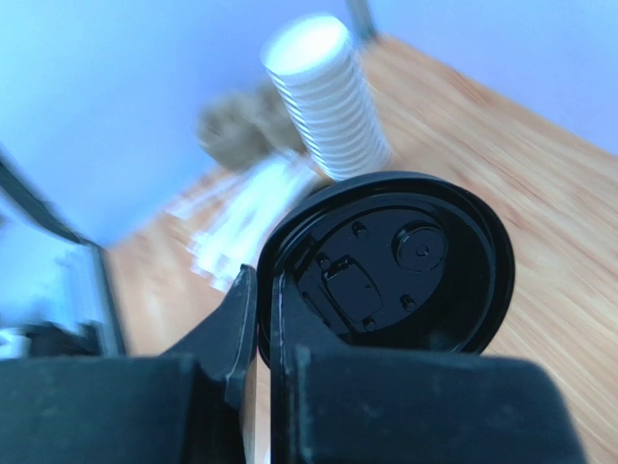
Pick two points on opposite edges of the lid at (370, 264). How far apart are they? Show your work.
True span ≈ 8.8 cm
Edge pixels: (257, 269), (513, 259)
Span in pixels = sqrt((513 - 257)^2 + (269 - 259)^2) = 256 px
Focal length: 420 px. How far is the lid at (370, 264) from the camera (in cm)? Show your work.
Distance = focal length * true span / span in pixels = 420 * 8.8 / 256 = 14.4 cm
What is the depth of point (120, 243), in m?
0.815
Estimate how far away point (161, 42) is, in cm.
69.8
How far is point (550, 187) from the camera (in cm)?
49.7
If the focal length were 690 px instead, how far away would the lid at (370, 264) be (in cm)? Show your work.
Distance = focal length * true span / span in pixels = 690 * 8.8 / 256 = 23.7 cm
